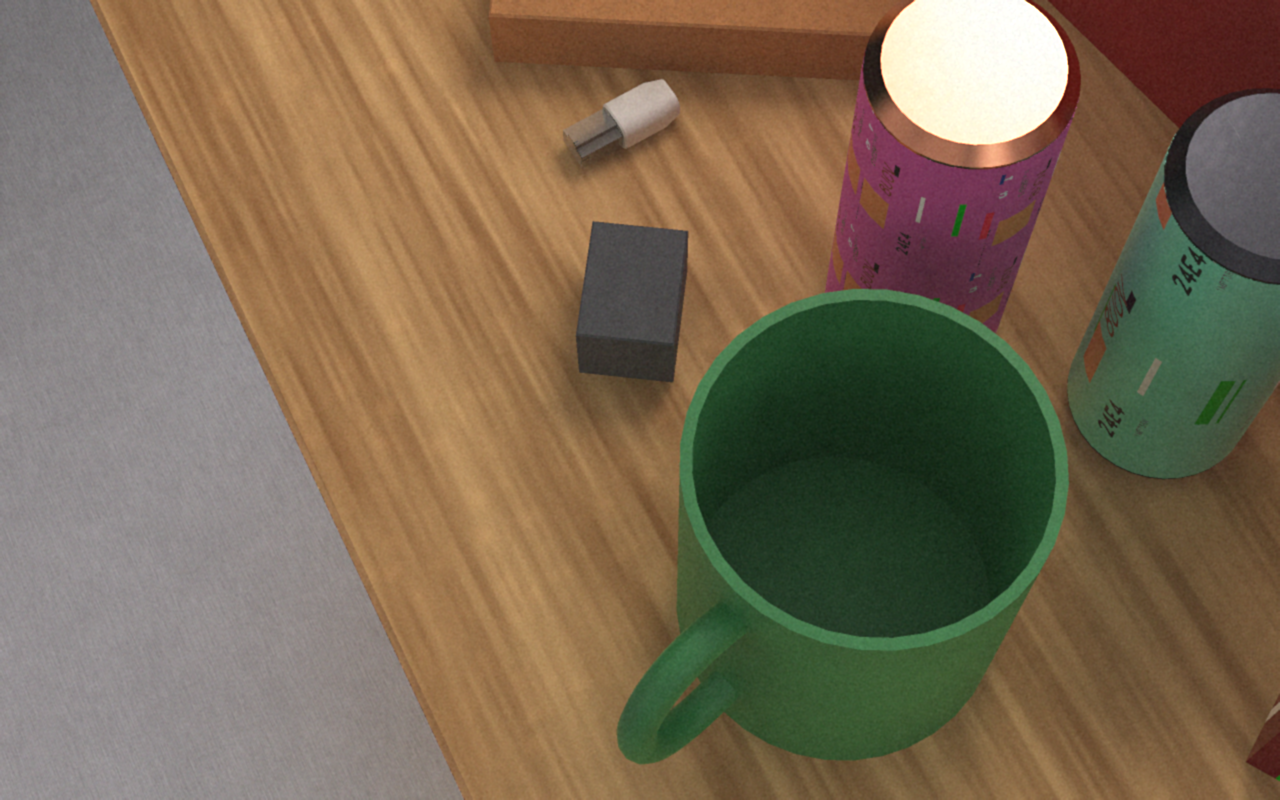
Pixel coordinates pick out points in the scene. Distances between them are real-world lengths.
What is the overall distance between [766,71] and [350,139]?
13.3cm

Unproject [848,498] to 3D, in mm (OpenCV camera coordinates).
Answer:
(60, 28, 582)

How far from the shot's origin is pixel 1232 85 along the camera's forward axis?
0.596 meters

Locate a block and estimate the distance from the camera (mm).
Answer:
[632,301], 582 mm

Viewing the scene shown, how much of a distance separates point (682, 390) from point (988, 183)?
5.60 inches

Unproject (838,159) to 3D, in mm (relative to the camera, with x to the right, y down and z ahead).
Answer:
(62, -75, 631)

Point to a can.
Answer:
[953,150]

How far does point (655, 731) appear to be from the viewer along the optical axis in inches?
19.13

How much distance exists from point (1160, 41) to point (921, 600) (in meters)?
0.189

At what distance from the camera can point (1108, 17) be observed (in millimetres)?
630

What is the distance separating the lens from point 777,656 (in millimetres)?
482

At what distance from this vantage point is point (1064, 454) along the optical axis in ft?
1.559

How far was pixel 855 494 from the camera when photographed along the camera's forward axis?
582 millimetres

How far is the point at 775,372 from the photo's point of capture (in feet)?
1.701

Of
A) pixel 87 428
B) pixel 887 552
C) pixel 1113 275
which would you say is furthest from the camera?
pixel 87 428

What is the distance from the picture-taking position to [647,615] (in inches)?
22.54

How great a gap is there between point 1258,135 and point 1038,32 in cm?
5.8

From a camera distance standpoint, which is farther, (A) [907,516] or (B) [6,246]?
(B) [6,246]

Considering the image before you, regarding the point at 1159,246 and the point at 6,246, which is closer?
the point at 1159,246
